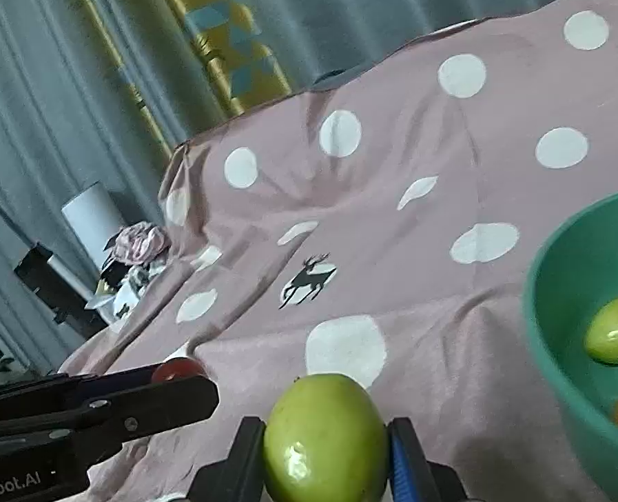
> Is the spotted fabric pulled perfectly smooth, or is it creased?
The spotted fabric is creased in places.
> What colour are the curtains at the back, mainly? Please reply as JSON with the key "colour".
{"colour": "grey-blue"}
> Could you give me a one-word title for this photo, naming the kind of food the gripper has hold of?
Fruit
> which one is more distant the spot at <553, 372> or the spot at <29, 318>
The spot at <29, 318>
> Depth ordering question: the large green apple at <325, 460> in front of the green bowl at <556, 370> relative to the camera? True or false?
True
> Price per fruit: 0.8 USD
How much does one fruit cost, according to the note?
0.8 USD per fruit
